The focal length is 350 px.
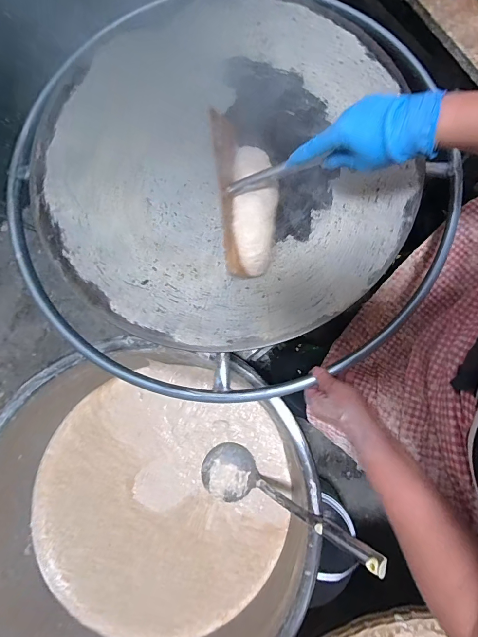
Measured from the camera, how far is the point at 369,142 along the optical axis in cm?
32.5

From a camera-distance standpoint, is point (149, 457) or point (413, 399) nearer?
point (413, 399)

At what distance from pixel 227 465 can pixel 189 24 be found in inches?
31.60

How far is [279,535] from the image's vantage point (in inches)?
27.64

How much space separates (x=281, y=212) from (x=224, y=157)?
0.109 metres

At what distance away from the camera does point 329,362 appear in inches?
21.53

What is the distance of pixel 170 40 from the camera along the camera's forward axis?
56.1cm

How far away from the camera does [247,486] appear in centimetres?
72.1

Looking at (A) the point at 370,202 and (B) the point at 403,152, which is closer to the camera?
(B) the point at 403,152

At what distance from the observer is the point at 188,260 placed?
19.98 inches

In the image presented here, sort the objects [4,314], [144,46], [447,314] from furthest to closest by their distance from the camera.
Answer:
[4,314]
[144,46]
[447,314]

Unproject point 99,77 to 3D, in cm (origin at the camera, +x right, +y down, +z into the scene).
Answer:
(-20.3, -37.7, 56.1)

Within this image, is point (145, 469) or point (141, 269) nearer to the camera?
point (141, 269)

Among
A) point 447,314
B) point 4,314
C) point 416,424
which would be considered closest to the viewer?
point 416,424

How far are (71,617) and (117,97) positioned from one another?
0.907 metres

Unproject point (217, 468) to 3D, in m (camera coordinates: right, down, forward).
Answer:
(-0.026, 0.295, 0.742)

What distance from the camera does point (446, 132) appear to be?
295mm

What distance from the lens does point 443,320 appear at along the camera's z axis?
498 millimetres

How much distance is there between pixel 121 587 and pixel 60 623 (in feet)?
0.346

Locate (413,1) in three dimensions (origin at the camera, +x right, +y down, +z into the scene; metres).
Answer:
(0.301, -0.545, 0.506)

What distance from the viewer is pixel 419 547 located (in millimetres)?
327

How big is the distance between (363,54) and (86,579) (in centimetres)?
105.2

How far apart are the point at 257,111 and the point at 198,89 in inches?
4.16
